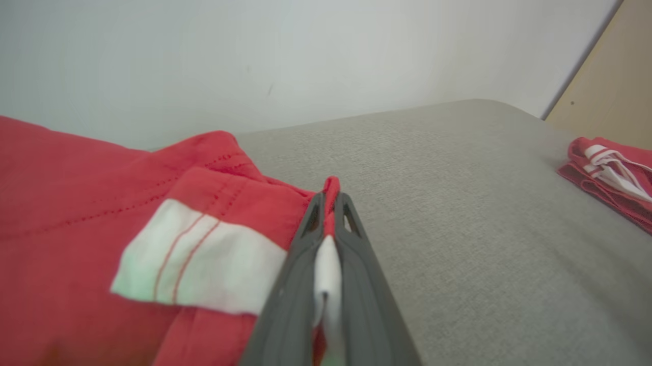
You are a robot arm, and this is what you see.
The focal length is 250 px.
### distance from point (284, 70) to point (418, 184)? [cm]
roughly 29.3 centimeters

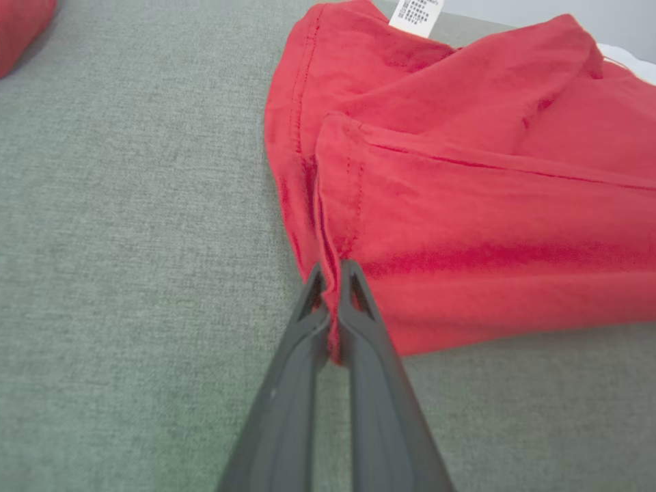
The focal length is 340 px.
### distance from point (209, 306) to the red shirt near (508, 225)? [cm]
roughly 12.3 centimeters

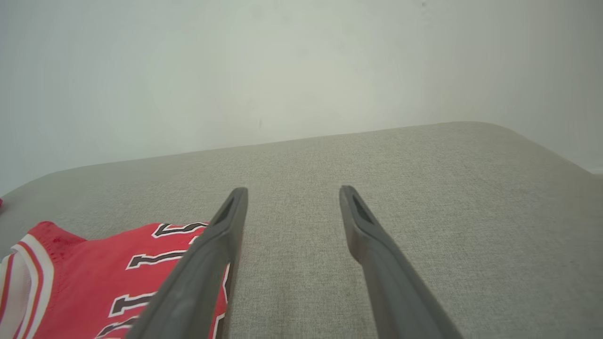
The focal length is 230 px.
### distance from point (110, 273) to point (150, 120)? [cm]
roughly 53.7 centimeters

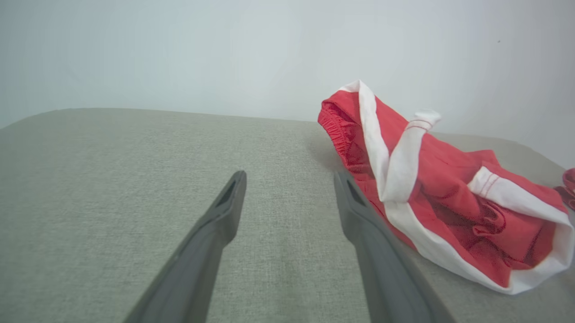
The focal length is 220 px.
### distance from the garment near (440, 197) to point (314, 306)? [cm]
roughly 13.7 centimeters

